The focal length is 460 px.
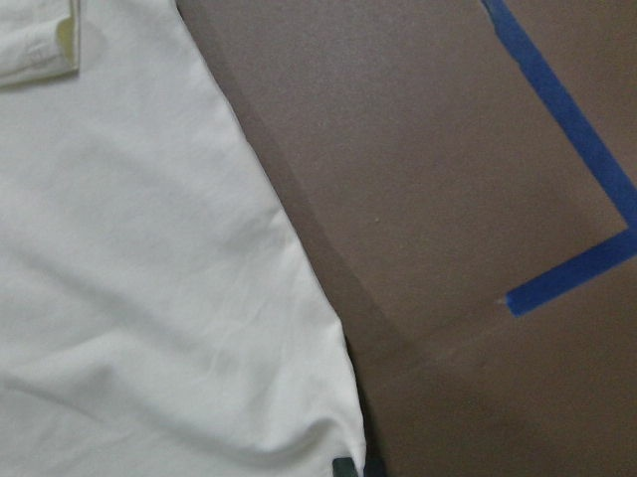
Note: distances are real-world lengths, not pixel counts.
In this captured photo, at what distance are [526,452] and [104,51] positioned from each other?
0.259 m

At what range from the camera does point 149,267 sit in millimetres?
205

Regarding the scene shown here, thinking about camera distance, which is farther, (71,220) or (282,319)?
(71,220)

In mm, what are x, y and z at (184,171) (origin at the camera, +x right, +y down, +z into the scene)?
(-61, -30, 209)

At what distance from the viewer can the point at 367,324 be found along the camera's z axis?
18.6cm

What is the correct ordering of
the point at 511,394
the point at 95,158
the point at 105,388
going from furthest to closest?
the point at 95,158 > the point at 105,388 > the point at 511,394

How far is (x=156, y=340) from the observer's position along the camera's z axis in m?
0.198

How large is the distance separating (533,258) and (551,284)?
1.2 cm

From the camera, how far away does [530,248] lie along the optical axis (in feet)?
0.584

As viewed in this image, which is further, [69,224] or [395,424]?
[69,224]

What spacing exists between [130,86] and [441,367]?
0.191 meters

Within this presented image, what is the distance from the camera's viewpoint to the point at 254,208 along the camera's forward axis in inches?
7.83

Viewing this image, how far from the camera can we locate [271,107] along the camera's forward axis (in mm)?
208

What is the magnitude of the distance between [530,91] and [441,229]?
67 mm

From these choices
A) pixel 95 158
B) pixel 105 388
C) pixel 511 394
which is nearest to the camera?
pixel 511 394

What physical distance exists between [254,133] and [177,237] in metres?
0.058

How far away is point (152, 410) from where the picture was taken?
0.636 feet

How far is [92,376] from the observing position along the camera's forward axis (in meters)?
0.202

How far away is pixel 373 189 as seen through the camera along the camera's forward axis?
0.193 metres

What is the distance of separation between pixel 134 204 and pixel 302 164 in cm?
8.0

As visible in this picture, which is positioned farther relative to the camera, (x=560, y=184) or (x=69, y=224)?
(x=69, y=224)

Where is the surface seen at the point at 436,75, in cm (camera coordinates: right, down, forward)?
(5.0, -6.9, 19.6)

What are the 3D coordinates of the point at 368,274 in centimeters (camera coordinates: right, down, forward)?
(2.0, 1.6, 18.9)
